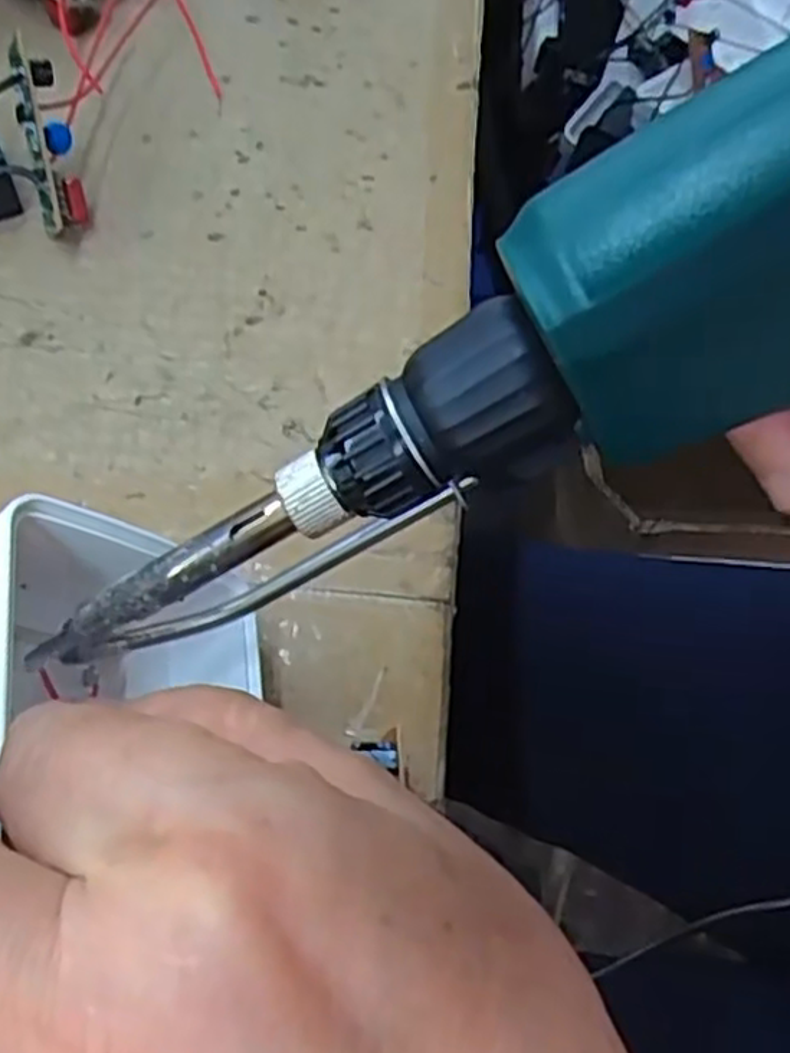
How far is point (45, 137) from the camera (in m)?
0.235
